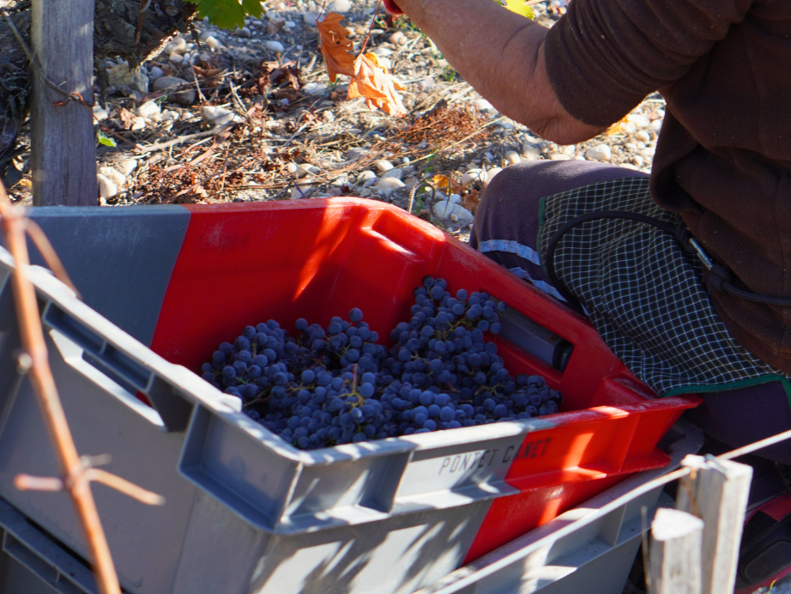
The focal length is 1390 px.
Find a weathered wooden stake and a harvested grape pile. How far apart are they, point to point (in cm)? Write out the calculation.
Weathered wooden stake: at (72, 77), depth ≈ 136.1 cm
Harvested grape pile: at (377, 373), depth ≈ 120.8 cm
Offset across the image ≈ 39.7 cm
Depth offset = 136.1 − 120.8 = 15.3 cm
Total distance = √(offset across the image² + depth offset²) = √(39.7² + 15.3²) = 42.5 cm
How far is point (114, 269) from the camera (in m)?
1.14
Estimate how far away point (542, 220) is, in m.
1.32
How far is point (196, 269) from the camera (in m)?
1.19
